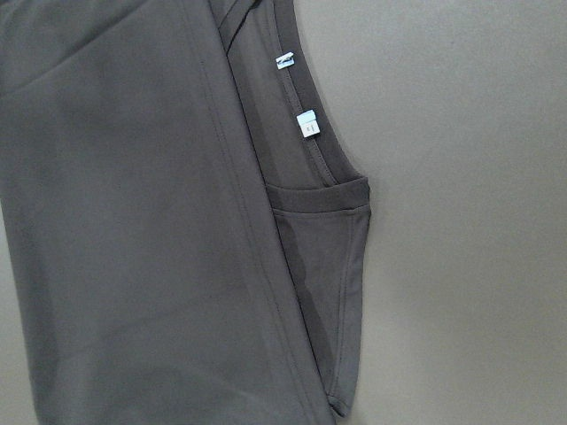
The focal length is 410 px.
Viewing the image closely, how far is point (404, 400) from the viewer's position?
0.264 metres

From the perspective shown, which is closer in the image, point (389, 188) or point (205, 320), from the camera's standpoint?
point (389, 188)

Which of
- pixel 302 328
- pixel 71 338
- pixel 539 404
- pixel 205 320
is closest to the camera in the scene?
pixel 539 404

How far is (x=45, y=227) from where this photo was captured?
404mm

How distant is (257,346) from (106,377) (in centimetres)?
15.5

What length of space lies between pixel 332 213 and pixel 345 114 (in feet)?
0.234

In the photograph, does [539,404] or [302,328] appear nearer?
[539,404]

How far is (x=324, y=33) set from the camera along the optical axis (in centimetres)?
30.1

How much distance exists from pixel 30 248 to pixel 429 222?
0.379 m

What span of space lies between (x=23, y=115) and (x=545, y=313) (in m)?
0.491

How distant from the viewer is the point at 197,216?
0.333m

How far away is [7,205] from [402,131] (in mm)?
403

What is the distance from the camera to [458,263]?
0.256m

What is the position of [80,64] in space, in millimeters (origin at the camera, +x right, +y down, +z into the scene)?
(-199, -144, 399)

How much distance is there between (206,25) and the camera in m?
0.340

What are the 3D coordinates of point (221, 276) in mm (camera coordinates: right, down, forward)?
(-50, 51, 321)

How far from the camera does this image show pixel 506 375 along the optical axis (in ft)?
0.793

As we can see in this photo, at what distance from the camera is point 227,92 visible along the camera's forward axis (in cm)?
32.8

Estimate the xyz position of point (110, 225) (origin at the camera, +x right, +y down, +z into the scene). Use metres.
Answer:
(-0.158, 0.013, 0.371)

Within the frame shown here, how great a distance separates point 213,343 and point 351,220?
14.6 cm

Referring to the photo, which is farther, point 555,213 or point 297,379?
point 297,379

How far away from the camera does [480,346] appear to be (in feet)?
0.815

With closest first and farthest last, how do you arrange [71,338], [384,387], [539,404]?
[539,404]
[384,387]
[71,338]
